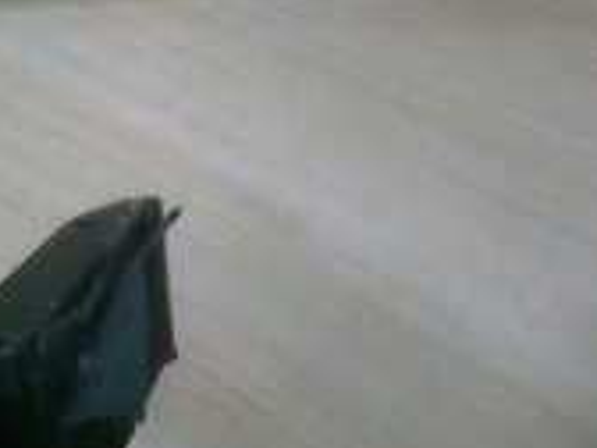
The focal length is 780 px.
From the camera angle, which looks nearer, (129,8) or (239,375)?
(239,375)

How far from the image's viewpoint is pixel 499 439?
119 mm

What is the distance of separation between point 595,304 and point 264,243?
0.06m

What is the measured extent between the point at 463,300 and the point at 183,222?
0.05m

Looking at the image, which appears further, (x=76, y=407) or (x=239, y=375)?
(x=239, y=375)

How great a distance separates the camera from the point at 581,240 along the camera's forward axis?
0.13 metres

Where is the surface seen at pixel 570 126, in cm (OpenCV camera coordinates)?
(4.9, -1.8, 13.5)

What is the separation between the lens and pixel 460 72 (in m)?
0.14

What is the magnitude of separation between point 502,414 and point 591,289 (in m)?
0.03

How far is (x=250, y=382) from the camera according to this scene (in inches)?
5.02

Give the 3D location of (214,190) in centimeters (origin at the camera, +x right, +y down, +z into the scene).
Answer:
(-1.4, -0.6, 13.9)

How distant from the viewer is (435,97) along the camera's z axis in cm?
14.0

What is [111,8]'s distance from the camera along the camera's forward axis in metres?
0.15

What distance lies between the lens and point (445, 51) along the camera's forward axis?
0.469 ft

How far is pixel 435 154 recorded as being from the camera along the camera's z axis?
13.6 centimetres

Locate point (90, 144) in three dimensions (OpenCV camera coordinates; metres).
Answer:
(-0.038, -0.015, 0.145)

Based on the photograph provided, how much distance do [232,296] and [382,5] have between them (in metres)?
0.06

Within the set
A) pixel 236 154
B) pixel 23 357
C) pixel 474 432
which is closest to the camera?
pixel 23 357

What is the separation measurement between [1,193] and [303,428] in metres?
0.07

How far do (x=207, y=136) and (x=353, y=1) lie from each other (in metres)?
0.04

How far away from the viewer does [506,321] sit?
125mm

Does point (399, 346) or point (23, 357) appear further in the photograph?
point (399, 346)

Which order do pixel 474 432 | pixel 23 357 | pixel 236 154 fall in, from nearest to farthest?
pixel 23 357 → pixel 474 432 → pixel 236 154
